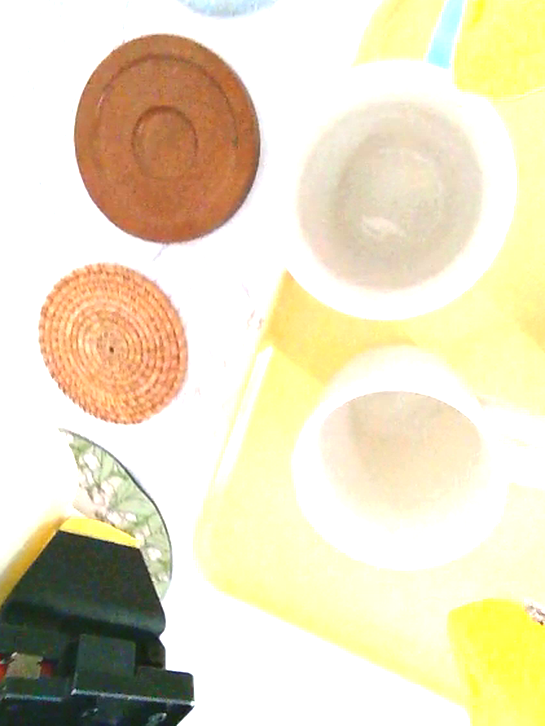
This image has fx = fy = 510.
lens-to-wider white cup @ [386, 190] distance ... 26 cm
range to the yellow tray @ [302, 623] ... 35 cm
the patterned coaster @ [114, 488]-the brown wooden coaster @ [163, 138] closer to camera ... the brown wooden coaster
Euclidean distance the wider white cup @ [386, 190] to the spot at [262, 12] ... 11 cm
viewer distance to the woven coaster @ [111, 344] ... 33 cm
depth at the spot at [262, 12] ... 26 cm
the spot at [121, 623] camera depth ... 19 cm
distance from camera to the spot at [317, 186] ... 22 cm
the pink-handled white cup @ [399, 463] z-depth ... 27 cm
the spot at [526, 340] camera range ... 27 cm
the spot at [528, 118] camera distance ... 24 cm
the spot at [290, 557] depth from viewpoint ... 34 cm
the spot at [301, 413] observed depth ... 31 cm
